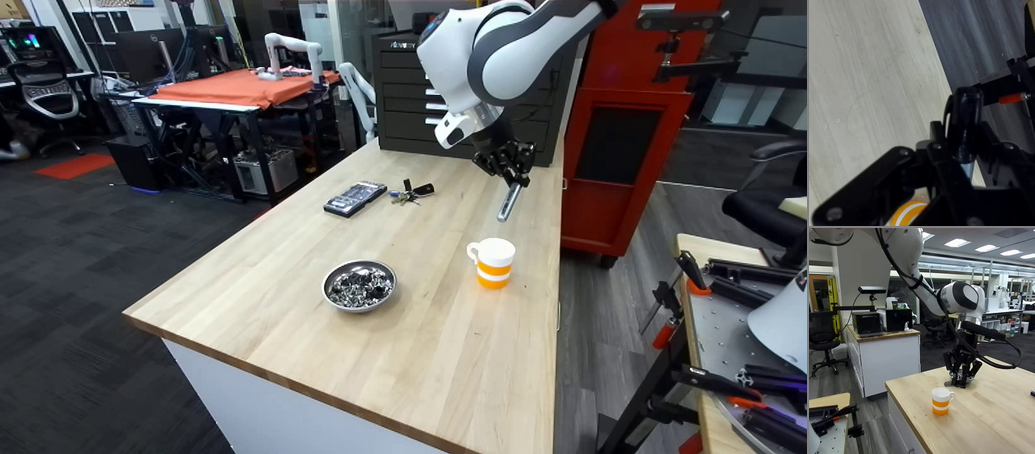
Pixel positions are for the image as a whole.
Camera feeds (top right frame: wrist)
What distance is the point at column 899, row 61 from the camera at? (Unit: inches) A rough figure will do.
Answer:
approximately 14 in
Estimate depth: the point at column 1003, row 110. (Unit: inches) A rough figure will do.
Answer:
approximately 58 in
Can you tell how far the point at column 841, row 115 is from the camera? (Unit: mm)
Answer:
approximately 308 mm
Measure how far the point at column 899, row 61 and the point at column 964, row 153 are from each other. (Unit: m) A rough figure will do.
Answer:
approximately 0.23 m
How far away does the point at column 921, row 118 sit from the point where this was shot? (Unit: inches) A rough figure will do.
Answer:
approximately 14 in
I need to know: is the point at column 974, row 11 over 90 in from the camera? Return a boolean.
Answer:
false
